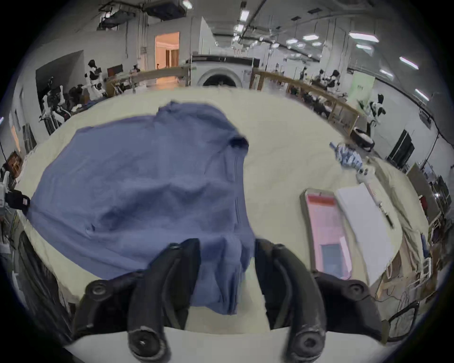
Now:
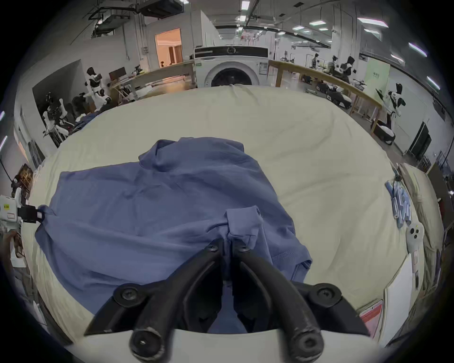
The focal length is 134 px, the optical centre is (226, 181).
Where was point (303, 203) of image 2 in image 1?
[249, 132]
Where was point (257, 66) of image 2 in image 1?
[242, 73]
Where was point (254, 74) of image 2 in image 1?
[239, 81]
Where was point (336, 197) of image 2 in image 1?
[273, 134]
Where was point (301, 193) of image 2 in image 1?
[248, 129]
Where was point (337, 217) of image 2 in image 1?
[272, 140]
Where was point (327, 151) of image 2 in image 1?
[275, 119]
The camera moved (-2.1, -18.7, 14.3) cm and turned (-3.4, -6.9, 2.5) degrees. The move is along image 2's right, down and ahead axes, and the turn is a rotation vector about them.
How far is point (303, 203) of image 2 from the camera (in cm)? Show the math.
Match in image 1: (249, 132)
Lens distortion: too large to triangulate
Depth ~ 17.7 cm
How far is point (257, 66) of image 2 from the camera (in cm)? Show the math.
Match in image 1: (242, 73)
Lens distortion: too large to triangulate
Depth ~ 78.3 cm
